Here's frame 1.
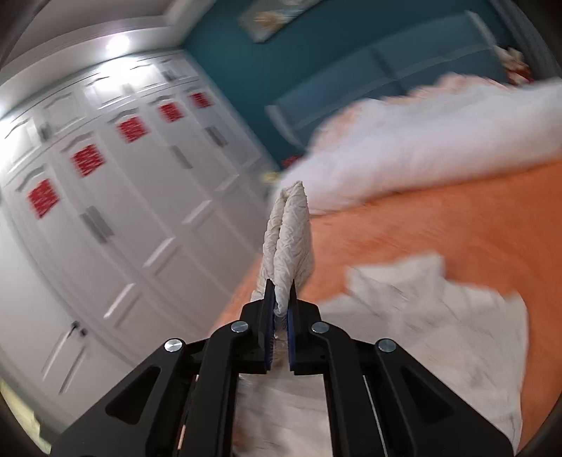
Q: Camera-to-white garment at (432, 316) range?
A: Approx. 29.2 cm.
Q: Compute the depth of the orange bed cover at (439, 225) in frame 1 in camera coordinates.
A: Approx. 47.3 cm.
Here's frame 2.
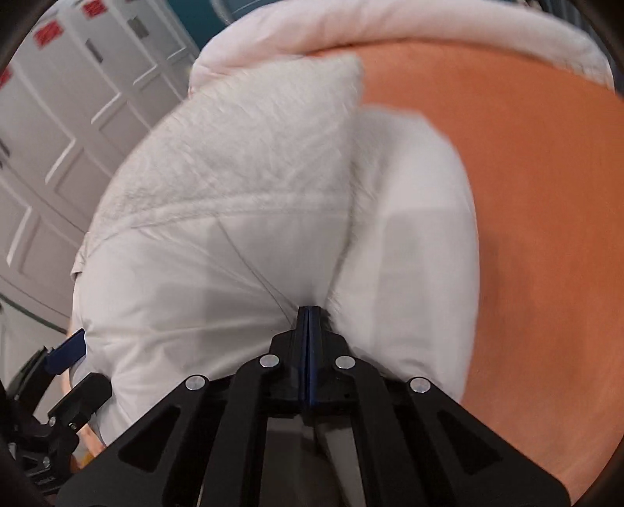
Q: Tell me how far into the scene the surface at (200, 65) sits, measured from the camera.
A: Approx. 63.5 cm.
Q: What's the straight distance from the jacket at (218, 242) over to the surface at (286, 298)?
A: Approx. 4.4 cm.
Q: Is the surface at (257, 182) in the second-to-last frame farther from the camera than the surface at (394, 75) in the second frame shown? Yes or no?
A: Yes.
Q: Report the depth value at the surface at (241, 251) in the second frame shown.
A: Approx. 11.4 cm.
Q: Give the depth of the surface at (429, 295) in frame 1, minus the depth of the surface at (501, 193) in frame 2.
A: 19.6 cm.
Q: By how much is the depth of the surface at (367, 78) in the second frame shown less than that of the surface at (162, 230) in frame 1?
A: 94.6 cm.
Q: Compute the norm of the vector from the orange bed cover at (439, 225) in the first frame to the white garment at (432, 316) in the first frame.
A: Approx. 29.5 cm.
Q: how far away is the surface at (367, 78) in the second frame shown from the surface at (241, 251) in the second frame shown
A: Approx. 33.4 cm.
